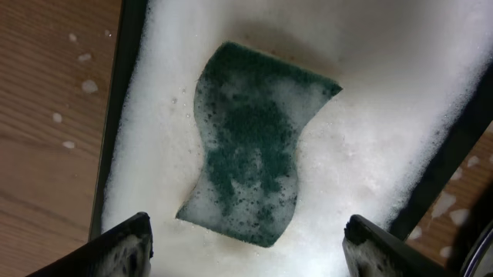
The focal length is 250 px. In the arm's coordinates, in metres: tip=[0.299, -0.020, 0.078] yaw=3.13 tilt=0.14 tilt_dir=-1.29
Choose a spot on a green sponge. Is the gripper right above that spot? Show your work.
Green sponge: pixel (250, 150)
Going straight down, the gripper lands at: (251, 160)
Gap right in the image ~ 0.000 m
Gap up in the image ~ 0.007 m
Image right, in the arm's axes = (cos(yaw), sin(yaw)) = (cos(3.13), sin(3.13)) = (-1.000, 0.012)
Image up, in the arm's axes = (-sin(yaw), cos(yaw)) = (-0.012, -1.000)
Move = gap right * image right + gap up * image up = 0.000 * (-1.000, 0.012) + 0.007 * (-0.012, -1.000) = (0.000, -0.007) m
Goal = tip + move = (0.299, -0.020) + (0.000, -0.007) = (0.299, -0.027) m
Distance to move = sqrt(0.000**2 + (-0.007)**2) = 0.007 m
Lined up (within 0.02 m)? 0.007 < 0.02, so yes
